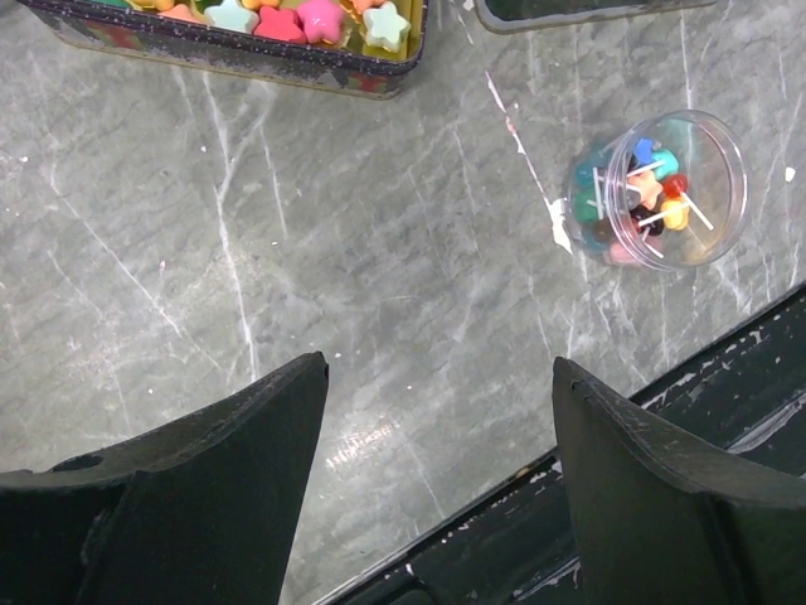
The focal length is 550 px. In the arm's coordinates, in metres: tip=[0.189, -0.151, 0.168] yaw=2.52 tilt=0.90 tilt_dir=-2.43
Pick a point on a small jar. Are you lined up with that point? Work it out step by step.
Small jar: at (655, 211)
Where the gripper would land if lowered vertically: (368, 329)
Error right in the image ~ 0.167 m
Error up in the image ~ 0.072 m
Image right, in the arm's axes = (cos(yaw), sin(yaw)) = (cos(2.52), sin(2.52)) = (-0.813, 0.582)
Image up, in the arm's axes = (-sin(yaw), cos(yaw)) = (-0.582, -0.813)
Move = error right * image right + error up * image up = 0.167 * (-0.813, 0.582) + 0.072 * (-0.582, -0.813) = (-0.178, 0.039) m
Target = tip + move = (0.189, -0.151) + (-0.178, 0.039) = (0.011, -0.112) m
Distance to move = sqrt((-0.178)**2 + 0.039**2) = 0.182 m
Lined up (within 0.02 m)? 0.182 >= 0.02, so no
